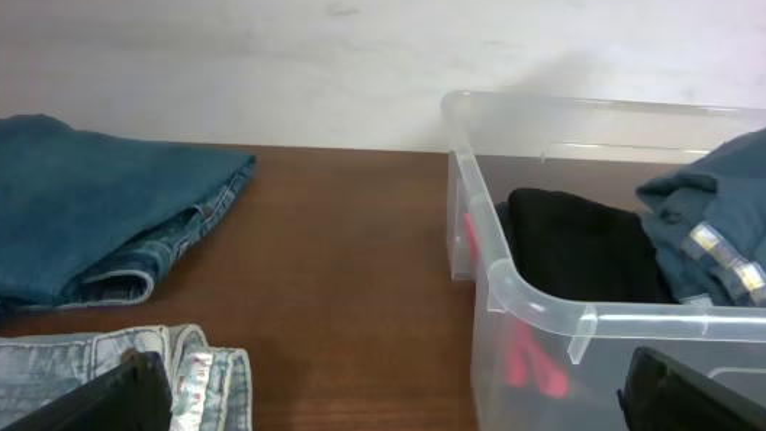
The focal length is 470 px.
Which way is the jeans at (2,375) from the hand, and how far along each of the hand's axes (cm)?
20.3 cm left, 10.8 cm down and 10.4 cm forward
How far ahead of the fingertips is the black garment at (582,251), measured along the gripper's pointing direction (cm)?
~21.1 cm
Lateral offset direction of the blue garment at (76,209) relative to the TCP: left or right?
left
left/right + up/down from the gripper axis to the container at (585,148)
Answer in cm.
16.4 cm right and 6.6 cm down
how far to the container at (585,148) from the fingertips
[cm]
~37.7 cm
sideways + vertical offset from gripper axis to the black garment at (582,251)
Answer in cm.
12.5 cm right and 9.9 cm down
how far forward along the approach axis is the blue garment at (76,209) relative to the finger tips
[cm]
~25.2 cm
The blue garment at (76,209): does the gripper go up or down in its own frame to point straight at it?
down
